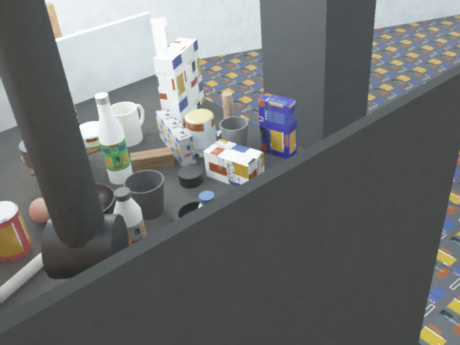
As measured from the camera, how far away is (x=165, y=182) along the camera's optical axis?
4.124 feet

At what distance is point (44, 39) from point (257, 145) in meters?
0.797

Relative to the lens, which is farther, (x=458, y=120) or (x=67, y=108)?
(x=458, y=120)

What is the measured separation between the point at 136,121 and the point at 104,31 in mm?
416

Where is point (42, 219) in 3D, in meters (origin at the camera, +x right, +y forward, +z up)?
(-0.422, 1.137, -0.106)

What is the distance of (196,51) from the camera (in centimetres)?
150.7

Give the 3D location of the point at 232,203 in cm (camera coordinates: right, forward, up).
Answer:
(0.3, 61.0, -3.7)

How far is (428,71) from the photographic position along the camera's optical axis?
365.7cm

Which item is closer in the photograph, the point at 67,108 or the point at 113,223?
the point at 67,108

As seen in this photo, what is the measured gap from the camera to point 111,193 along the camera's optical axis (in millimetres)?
1191

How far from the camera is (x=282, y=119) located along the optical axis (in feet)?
4.073

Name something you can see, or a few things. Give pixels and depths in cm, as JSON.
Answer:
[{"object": "cup", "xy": [150, 198], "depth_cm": 110.0}, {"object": "cap", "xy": [190, 176], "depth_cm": 122.0}]

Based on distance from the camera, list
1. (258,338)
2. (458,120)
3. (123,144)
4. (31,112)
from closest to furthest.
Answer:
(31,112)
(258,338)
(458,120)
(123,144)

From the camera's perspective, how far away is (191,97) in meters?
1.523

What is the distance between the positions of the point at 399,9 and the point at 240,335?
4.272m

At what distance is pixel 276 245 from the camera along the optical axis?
27.86 inches

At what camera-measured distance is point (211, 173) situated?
4.098ft

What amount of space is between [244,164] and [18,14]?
0.651m
